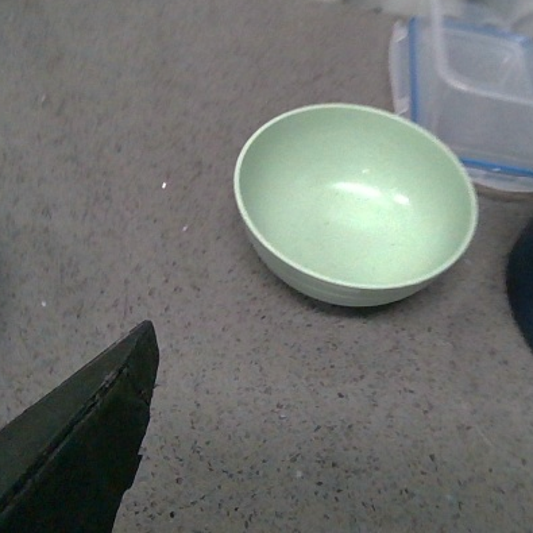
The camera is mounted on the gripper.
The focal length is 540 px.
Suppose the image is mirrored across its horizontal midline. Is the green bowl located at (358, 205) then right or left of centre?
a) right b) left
a)
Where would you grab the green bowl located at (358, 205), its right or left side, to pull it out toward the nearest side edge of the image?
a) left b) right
b)
